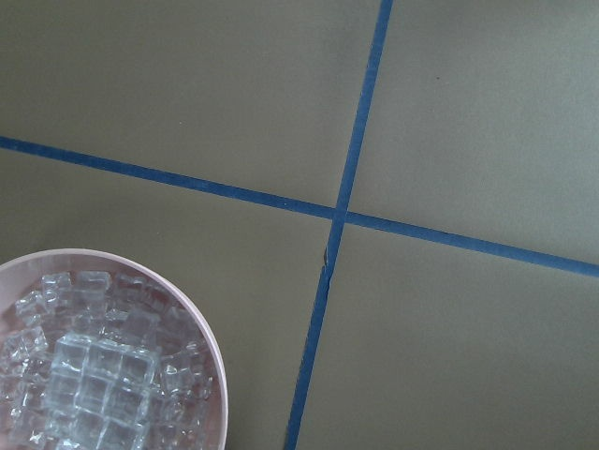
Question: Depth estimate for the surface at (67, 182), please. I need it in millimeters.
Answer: It's about 375 millimeters away.

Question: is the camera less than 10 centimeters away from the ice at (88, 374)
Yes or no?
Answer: No.

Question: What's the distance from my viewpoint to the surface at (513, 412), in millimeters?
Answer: It's about 354 millimeters away.

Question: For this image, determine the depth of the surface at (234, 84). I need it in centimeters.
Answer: I'd say 37.8 centimeters.

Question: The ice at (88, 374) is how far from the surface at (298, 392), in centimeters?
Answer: Around 16.1 centimeters, point to point.

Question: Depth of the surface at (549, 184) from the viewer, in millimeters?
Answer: Roughly 367 millimeters.

